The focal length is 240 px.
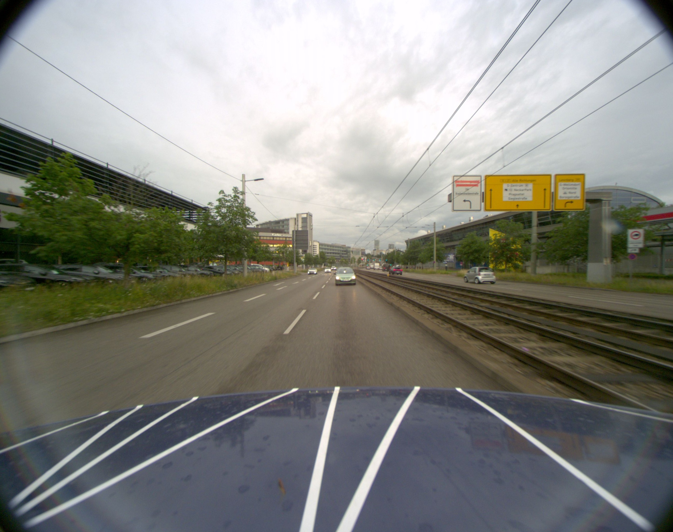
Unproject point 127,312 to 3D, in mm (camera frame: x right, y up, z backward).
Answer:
(-8032, -1689, -9025)

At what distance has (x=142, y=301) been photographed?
34.0 ft

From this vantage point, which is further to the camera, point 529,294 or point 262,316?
point 529,294

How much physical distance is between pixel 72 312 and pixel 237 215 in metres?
12.7

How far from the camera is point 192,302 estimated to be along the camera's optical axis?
41.6 feet

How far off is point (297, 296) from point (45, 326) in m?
9.13

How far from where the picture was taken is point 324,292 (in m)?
15.1

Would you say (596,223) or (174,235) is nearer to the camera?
(174,235)

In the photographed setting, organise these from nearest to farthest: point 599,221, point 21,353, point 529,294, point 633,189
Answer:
1. point 21,353
2. point 529,294
3. point 599,221
4. point 633,189

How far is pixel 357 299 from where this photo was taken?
39.3 ft

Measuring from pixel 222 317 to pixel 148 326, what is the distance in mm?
2115

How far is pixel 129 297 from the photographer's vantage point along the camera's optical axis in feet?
32.1

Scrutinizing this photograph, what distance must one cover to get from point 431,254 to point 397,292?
153ft

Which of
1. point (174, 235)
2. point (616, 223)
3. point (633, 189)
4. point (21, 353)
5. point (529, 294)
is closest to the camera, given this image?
point (21, 353)

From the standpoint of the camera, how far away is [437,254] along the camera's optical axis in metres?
58.7

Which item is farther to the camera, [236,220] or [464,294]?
[236,220]

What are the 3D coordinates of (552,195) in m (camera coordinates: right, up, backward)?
(15.96, 5.41, -17.54)

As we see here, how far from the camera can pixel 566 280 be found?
2051 centimetres

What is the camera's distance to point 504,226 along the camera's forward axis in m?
32.6

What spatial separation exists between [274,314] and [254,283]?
14.6m

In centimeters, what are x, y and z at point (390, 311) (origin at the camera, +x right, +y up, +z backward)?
(191, -154, -854)

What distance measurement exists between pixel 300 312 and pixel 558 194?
69.4ft

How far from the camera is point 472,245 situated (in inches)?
1673
